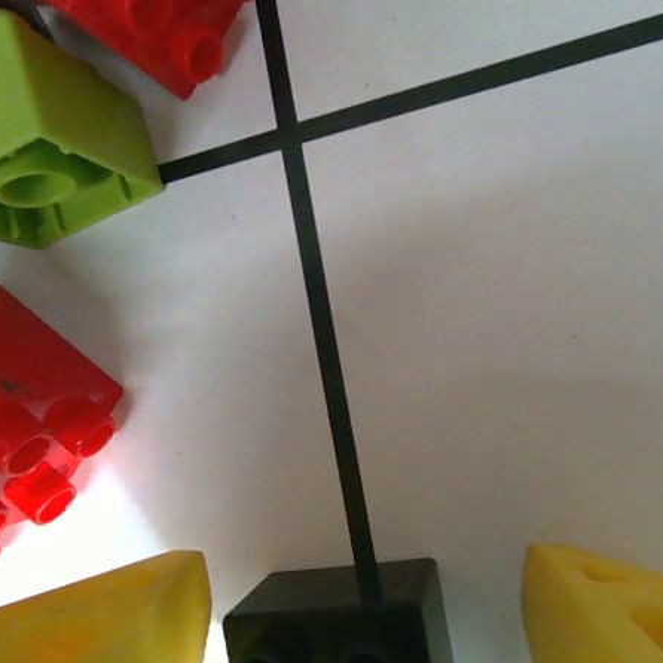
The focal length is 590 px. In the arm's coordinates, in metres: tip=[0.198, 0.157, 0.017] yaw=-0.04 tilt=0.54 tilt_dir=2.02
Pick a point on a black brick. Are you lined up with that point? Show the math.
Black brick: at (333, 641)
Going straight down, the gripper lands at: (363, 579)
Offset right in the picture ~ -0.004 m
Offset up in the picture ~ -0.008 m
Picture right, in the arm's axes = (cos(yaw), sin(yaw)) = (cos(-0.04), sin(-0.04)) = (0.999, -0.040)
Picture up, in the arm's axes = (-sin(yaw), cos(yaw)) = (0.040, 0.999)
Move = offset right * picture right + offset up * picture up = -0.004 * (0.999, -0.040) + (-0.008) * (0.040, 0.999) = (-0.004, -0.008) m
Target = tip + move = (0.198, 0.157) + (-0.004, -0.008) = (0.194, 0.149) m
Distance to move = sqrt((-0.004)**2 + (-0.008)**2) = 0.009 m
Lined up (within 0.02 m)? 0.009 < 0.02, so yes
